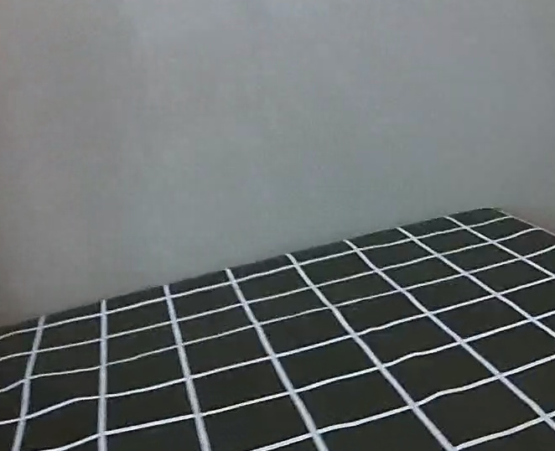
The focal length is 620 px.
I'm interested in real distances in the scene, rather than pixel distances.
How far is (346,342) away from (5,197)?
0.879 ft

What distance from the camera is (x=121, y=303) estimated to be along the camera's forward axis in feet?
1.416

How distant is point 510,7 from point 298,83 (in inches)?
8.21

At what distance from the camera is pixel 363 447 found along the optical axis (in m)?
0.242

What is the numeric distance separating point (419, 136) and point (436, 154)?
22mm

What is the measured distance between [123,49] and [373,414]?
308 mm

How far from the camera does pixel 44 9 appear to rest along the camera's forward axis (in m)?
0.410

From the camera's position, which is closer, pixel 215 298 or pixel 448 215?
pixel 215 298

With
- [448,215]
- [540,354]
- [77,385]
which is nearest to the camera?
[540,354]

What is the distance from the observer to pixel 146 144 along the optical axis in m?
0.448

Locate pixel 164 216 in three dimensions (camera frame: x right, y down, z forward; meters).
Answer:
(-0.083, -0.007, 0.460)

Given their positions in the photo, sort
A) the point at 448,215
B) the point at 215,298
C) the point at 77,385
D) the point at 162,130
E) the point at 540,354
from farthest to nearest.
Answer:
the point at 448,215 > the point at 162,130 > the point at 215,298 > the point at 77,385 > the point at 540,354

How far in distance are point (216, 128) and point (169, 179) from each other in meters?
0.051

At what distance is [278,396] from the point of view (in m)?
0.288

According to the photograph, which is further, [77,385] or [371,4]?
[371,4]

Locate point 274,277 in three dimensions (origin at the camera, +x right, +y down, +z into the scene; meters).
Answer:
(-0.002, 0.036, 0.436)

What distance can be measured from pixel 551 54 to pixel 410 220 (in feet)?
0.680

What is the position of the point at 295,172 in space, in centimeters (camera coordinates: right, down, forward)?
(1.4, -4.1, 47.9)

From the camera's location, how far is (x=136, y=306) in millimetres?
423

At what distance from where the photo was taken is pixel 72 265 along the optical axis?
0.449 meters

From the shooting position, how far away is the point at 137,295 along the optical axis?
1.446 ft

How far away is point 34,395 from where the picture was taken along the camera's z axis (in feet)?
1.050

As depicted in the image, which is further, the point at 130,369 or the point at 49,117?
the point at 49,117
